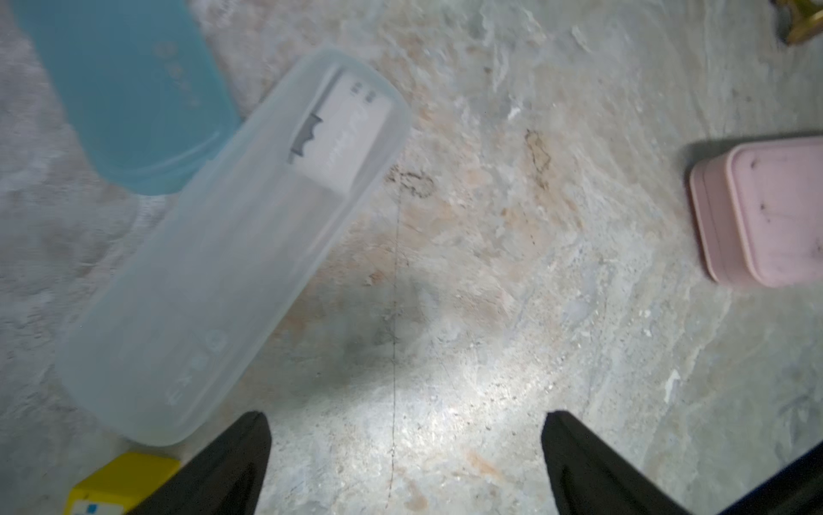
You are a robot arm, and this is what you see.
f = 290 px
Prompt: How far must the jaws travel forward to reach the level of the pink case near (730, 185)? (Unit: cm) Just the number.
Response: 12.4

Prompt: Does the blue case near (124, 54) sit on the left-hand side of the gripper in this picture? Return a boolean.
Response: true

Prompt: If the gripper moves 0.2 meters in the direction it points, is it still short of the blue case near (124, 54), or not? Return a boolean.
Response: false

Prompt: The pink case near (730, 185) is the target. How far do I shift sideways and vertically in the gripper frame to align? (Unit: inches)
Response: 8.2 to the right / 1.7 up

